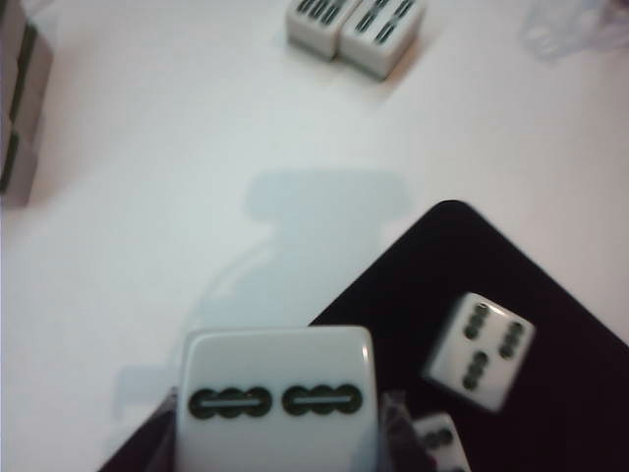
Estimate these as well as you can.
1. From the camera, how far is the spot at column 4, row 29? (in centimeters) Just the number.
22.2
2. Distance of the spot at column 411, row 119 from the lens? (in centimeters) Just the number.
25.6
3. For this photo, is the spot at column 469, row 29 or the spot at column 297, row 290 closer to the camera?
spot at column 297, row 290
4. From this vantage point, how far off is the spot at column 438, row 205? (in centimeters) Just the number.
23.7
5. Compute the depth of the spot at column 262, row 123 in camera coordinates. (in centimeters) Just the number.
25.3
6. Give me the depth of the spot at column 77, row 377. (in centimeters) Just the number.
20.9
